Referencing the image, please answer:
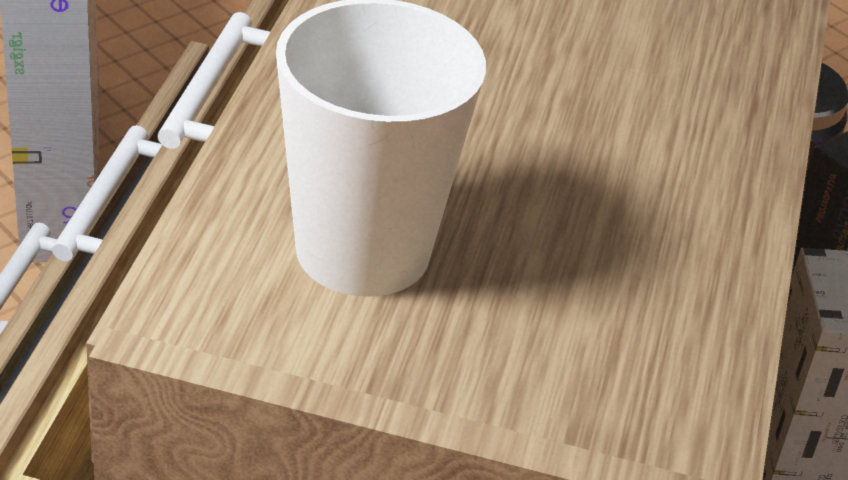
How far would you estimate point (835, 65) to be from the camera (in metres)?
1.463

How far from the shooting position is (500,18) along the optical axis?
80.8 cm

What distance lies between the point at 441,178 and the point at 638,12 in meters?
0.236

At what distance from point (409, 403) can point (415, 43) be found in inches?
5.31

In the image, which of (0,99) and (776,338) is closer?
(776,338)

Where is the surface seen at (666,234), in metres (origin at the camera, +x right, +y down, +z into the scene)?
(0.098, -0.002, 0.701)

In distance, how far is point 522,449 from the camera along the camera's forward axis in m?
0.605

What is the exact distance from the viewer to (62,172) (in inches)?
44.90

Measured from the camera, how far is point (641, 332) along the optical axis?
0.657 metres

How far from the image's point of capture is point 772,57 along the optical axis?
80.5cm

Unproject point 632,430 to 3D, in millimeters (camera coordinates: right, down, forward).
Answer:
(74, 68, 618)

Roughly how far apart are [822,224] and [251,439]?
0.552 metres

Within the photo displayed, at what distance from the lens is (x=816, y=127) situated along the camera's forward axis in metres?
1.157

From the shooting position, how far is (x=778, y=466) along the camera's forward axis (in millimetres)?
1022

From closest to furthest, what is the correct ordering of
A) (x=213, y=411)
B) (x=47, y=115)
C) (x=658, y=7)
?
(x=213, y=411)
(x=658, y=7)
(x=47, y=115)

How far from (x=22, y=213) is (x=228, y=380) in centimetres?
58.1

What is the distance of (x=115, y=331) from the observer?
63.0 cm

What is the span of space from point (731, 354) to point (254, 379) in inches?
7.05

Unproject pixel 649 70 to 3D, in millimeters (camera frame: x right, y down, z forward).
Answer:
(102, -77, 787)

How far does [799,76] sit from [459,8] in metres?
0.160

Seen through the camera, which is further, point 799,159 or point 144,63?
point 144,63

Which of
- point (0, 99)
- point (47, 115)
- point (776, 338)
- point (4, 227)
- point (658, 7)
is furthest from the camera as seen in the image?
point (0, 99)

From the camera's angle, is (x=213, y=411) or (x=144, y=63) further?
(x=144, y=63)
